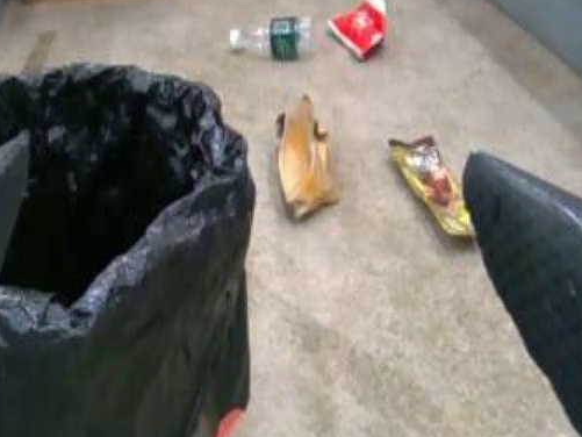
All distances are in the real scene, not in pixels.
The spot at column 482, row 11 and the spot at column 448, row 8 sit about 8 centimetres from each other.
The spot at column 242, row 109 and the spot at column 544, row 78 sit about 58 centimetres from each other.
The spot at column 543, row 12 and the spot at column 202, row 116 sit about 107 centimetres from each other.
In this image, the depth of the spot at column 242, row 109 is roughly 105 centimetres.
By my estimate, the spot at column 372, row 94 is 109 centimetres from the camera.
